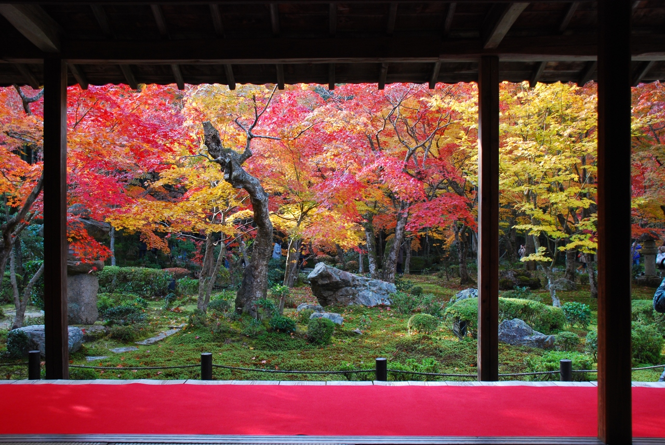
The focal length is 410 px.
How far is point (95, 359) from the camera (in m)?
6.770
